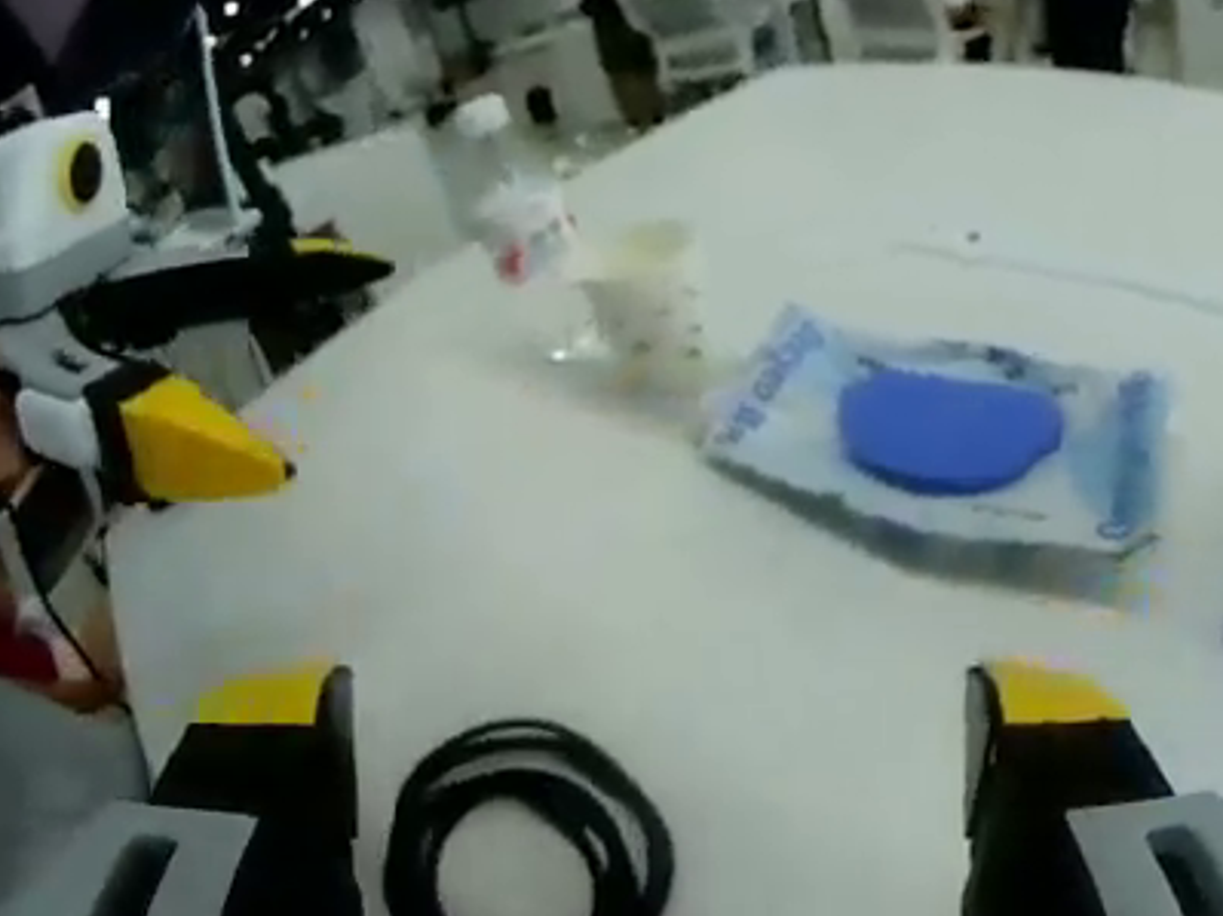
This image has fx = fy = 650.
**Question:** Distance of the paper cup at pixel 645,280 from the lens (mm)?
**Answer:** That's 316 millimeters.

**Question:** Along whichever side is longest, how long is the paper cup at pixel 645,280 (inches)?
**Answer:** That's around 3.5 inches.

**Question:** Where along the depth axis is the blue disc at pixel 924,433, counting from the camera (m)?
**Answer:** Looks like 0.264 meters.

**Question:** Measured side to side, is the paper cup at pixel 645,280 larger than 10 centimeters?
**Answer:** nope

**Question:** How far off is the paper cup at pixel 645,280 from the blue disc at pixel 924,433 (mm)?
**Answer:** The distance is about 150 millimeters.

